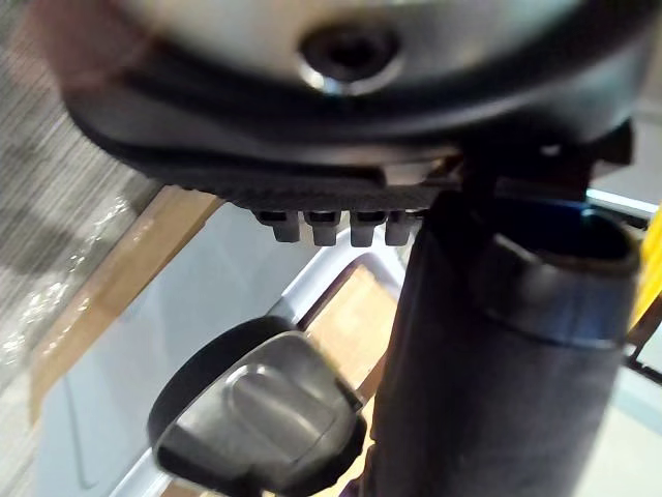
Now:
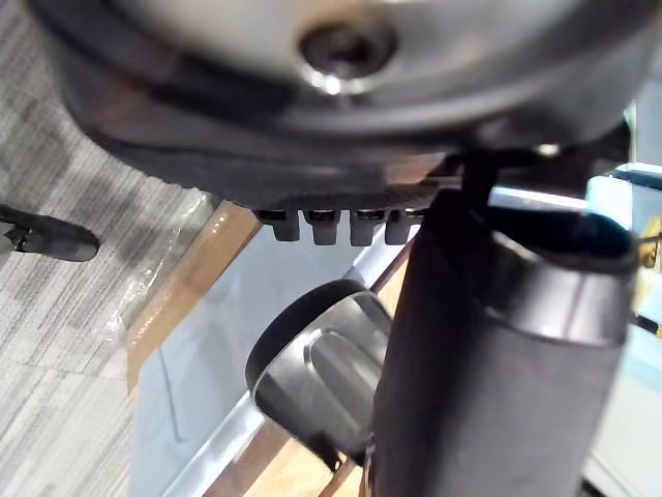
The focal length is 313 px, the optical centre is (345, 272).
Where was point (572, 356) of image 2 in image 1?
moved
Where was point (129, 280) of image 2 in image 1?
[32, 294]
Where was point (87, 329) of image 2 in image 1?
out of view
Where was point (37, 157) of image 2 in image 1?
out of view
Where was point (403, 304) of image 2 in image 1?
on the gripper
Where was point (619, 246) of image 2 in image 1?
on the gripper
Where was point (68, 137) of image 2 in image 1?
out of view
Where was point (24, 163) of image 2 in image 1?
out of view
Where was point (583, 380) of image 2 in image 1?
moved
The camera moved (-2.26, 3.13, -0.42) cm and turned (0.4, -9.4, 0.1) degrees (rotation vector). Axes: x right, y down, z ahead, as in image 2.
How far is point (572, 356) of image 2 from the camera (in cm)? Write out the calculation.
Match in image 1: it moved, so can't triangulate
Estimated depth ≈ 4.4 cm
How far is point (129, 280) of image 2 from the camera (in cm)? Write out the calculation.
Match in image 1: (32, 294)
Lens distortion: small
With the camera's turn undone = (32, 294) rotated by (-0.4, 9.4, -0.1) degrees = (121, 294)
Disparity in y = 294 - 280 = 14 px
Pixels from centre = 294 - 272 = 22 px
Depth = (focal length * move down - pixels from centre * move ahead) / disparity = (313 * 3.13 - 22 * (-0.42)) / 14 = (979.69 - (-9.24)) / 14 = 988.93 / 14 = 70.6 cm
